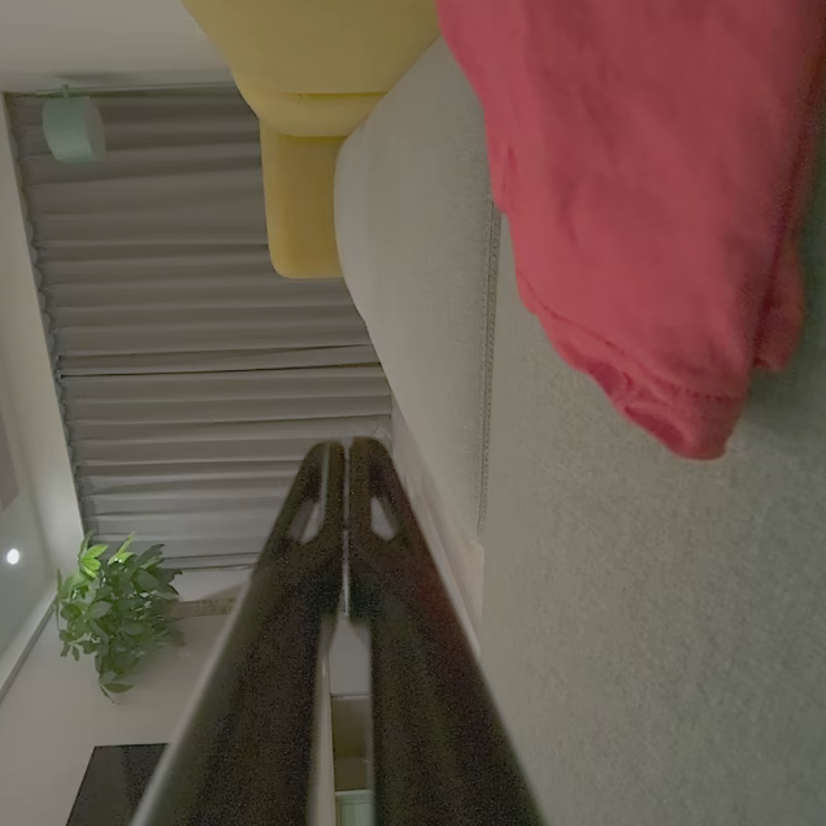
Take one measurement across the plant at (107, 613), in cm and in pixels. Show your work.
Physical size ≈ 71.1 cm
Opposite edges: (71, 656), (162, 551)
Apparent size = √((162 - 71)² + (656 - 551)²) = 139 px
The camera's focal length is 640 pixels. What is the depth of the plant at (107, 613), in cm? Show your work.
Distance from the camera = focal length · physical size / apparent size = 640 · 71.1 / 139 = 327.4 cm
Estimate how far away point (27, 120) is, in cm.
341.2
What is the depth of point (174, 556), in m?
4.285
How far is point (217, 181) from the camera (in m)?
3.555
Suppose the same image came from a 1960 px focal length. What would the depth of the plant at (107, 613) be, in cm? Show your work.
Distance from the camera = focal length · physical size / apparent size = 1960 · 71.1 / 139 = 1002.6 cm
